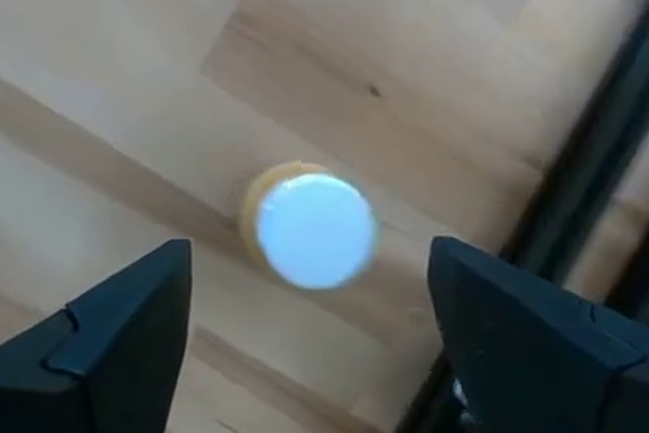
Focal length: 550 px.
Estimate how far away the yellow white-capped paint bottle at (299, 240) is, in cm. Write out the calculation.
Actual span ≈ 2.8 cm
Opposite edges: (280, 278), (334, 172)
Span in the image = √((334 − 280)² + (278 − 172)²) = 119 px
Depth = focal length × actual span ÷ span in the image = 550 × 2.8 ÷ 119 = 12.9 cm
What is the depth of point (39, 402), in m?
0.050
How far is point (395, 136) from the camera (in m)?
0.229
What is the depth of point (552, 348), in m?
0.069
